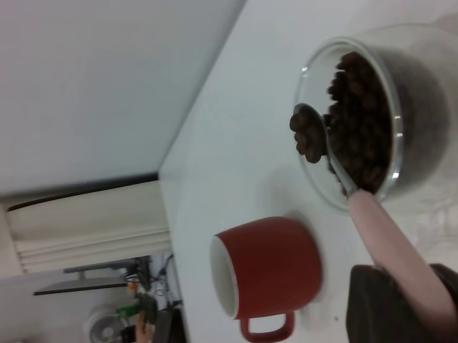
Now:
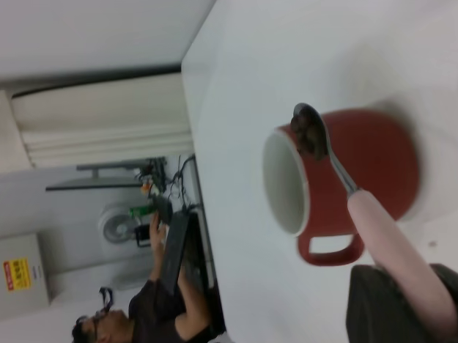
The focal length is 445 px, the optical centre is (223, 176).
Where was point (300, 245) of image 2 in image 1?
[241, 326]
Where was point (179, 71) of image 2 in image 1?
[157, 179]
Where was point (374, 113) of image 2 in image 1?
[286, 221]
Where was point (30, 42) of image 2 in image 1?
[27, 165]
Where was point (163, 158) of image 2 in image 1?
[148, 256]
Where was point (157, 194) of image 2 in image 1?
[143, 293]
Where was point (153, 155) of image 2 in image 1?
[136, 254]
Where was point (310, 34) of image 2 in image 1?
[246, 160]
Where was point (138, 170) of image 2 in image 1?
[123, 269]
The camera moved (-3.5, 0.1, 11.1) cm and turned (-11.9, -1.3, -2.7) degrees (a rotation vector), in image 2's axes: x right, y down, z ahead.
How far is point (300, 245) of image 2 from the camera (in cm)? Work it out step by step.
Same point in image 1: (241, 326)
Lens distortion: small
Without the rotation = (241, 326) rotated by (11.9, 1.3, 2.7) degrees = (245, 229)
Shift in x = 245 - 300 = -55 px
Pixels from centre = 245 - 223 = 22 px
Depth = (focal length · move right - pixels from centre · move ahead) / shift = (445 · (-3.5) - 22 · 11.1) / (-55) = (-1557.5 - 244.2) / (-55) = -1801.7 / (-55) = 32.8 cm
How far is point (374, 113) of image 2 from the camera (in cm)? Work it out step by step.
Same point in image 1: (286, 221)
Lens distortion: small
Without the rotation = (286, 221) rotated by (11.9, 1.3, 2.7) degrees = (296, 131)
Shift in x = 296 - 374 = -78 px
Pixels from centre = 296 - 223 = 73 px
Depth = (focal length · move right - pixels from centre · move ahead) / shift = (445 · (-3.5) - 73 · 11.1) / (-78) = (-1557.5 - 810.3) / (-78) = -2367.8 / (-78) = 30.4 cm
